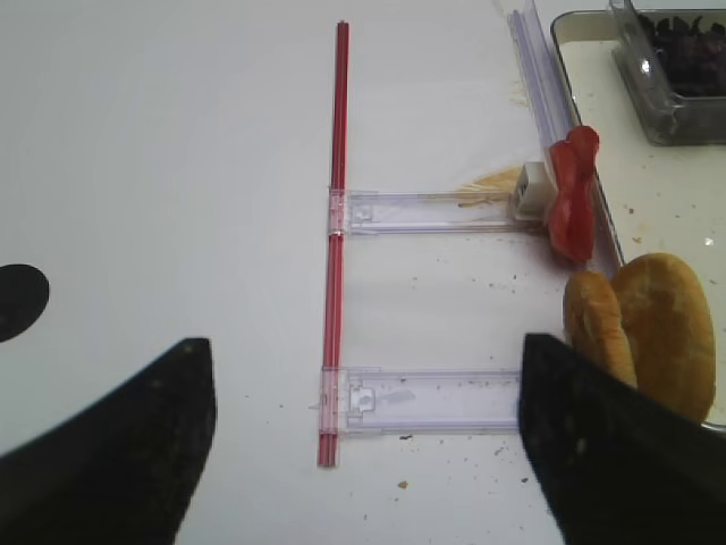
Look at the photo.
closer one? the surface at (x=242, y=25) / the surface at (x=96, y=254)
Answer: surface at (x=96, y=254)
Now find how far the surface at (x=242, y=25) is from the surface at (x=298, y=420). Answer in centimeters.
Answer: 38.4
please estimate depth for the surface at (x=298, y=420)
Answer in centimeters.
Answer: 32.7
is the camera less than 60 cm away from the surface at (x=135, y=275)
Yes or no?
Answer: yes
